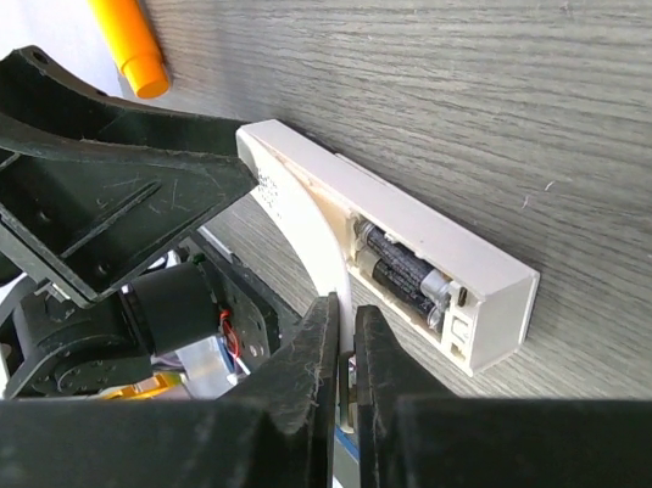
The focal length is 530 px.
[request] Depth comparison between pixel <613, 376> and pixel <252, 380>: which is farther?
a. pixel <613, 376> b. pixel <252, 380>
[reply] a. pixel <613, 376>
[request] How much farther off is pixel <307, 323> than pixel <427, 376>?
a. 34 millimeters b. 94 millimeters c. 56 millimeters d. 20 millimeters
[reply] a. 34 millimeters
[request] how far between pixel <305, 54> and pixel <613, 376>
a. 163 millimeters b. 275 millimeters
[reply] a. 163 millimeters
